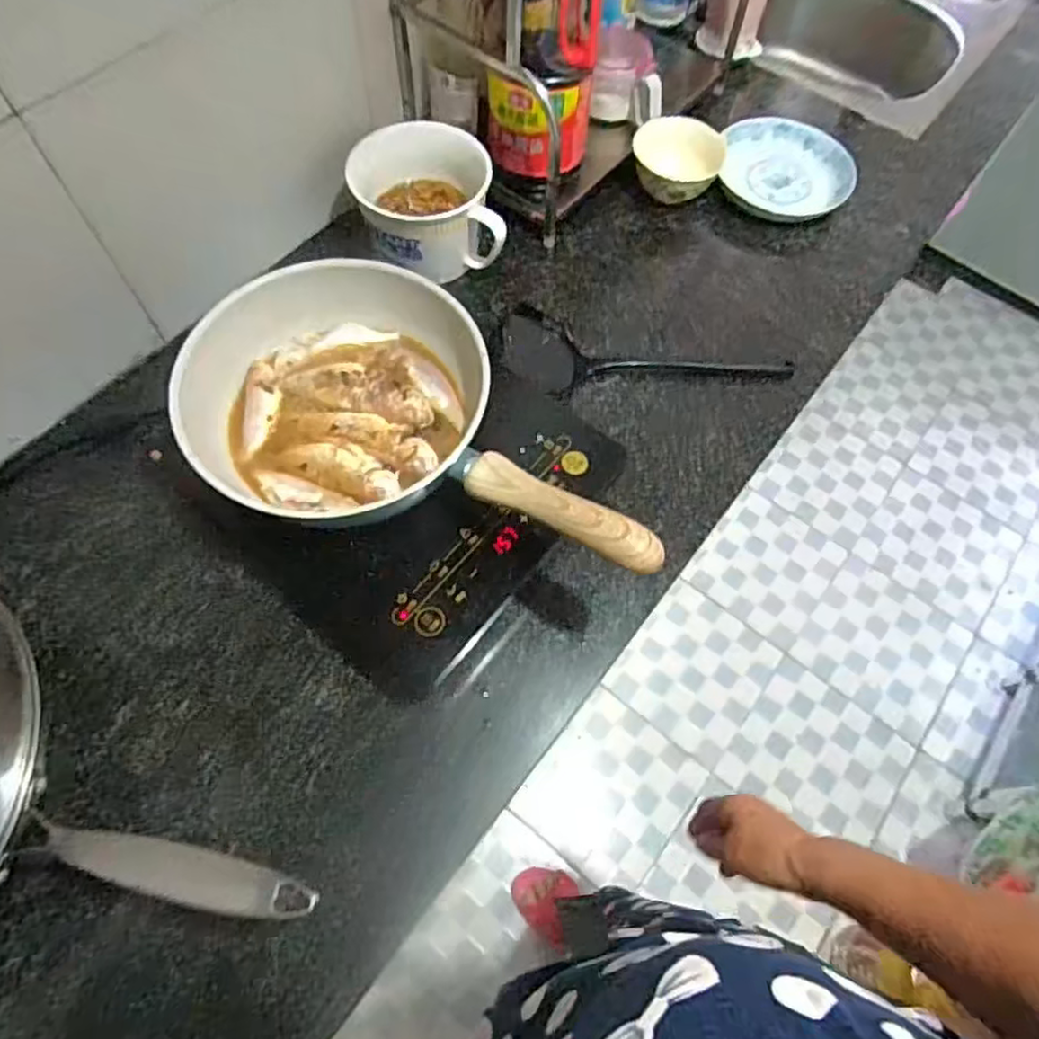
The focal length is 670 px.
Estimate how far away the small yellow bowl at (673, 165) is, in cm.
81.8
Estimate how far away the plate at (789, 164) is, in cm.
86.5
